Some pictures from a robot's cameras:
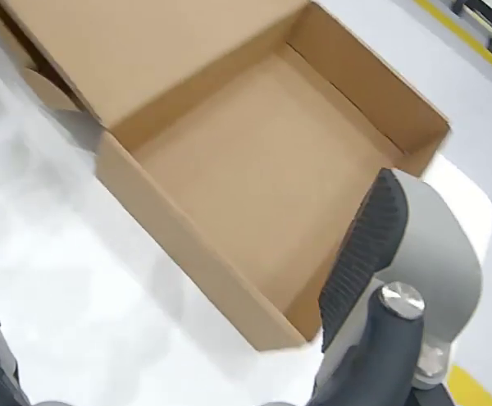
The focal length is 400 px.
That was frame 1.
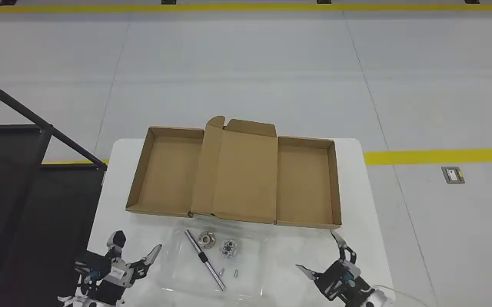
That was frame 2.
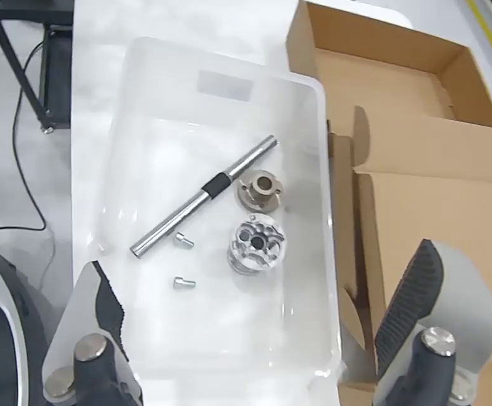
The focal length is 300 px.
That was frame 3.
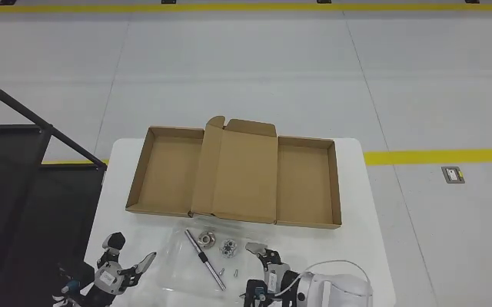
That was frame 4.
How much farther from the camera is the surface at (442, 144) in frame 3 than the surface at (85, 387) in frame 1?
4.6 cm
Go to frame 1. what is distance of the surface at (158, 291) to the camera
around 31.3 cm
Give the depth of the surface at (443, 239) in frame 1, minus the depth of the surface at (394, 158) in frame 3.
-21.2 cm
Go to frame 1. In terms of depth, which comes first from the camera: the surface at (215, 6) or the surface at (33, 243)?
the surface at (33, 243)
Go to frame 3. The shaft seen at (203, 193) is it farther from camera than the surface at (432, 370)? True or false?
true
